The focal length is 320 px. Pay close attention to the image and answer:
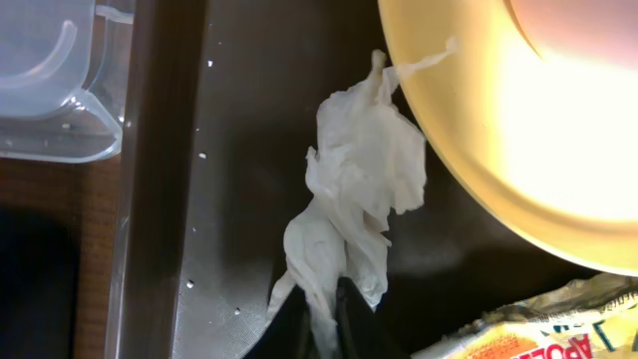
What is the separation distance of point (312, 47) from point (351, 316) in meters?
0.080

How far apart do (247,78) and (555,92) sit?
10.3 cm

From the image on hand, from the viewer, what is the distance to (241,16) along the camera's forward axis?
101 millimetres

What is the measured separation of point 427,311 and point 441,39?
9.2 centimetres

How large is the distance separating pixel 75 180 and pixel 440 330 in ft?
0.432

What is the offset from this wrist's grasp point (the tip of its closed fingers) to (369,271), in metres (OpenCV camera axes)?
(0.015, -0.006, 0.002)

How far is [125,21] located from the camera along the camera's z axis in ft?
0.307

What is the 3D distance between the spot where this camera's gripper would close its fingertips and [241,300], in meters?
0.031

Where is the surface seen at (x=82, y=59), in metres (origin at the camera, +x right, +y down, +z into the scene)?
(-0.071, -0.036, 0.095)

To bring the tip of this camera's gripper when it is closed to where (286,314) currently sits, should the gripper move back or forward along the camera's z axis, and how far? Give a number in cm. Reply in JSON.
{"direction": "back", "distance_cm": 2.4}

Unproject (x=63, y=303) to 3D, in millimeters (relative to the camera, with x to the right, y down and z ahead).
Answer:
(-82, 39, 101)

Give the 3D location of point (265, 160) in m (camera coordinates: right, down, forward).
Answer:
(-0.018, -0.007, 0.106)

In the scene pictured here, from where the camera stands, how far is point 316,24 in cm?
10.3

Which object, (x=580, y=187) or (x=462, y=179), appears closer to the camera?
(x=462, y=179)

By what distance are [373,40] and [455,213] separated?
6.4 centimetres

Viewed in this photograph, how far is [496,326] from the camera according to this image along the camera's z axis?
0.106m

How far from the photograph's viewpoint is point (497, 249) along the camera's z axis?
0.376 feet

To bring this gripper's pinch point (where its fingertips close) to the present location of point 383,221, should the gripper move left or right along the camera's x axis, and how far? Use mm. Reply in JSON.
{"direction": "right", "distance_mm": 19}

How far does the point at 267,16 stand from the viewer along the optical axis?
10.1cm

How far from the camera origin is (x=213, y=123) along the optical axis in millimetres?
103

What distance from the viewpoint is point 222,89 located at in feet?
0.335

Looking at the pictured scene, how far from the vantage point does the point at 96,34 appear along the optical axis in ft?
0.310

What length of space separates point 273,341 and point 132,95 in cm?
8.0

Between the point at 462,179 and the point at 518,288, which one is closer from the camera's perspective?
the point at 462,179
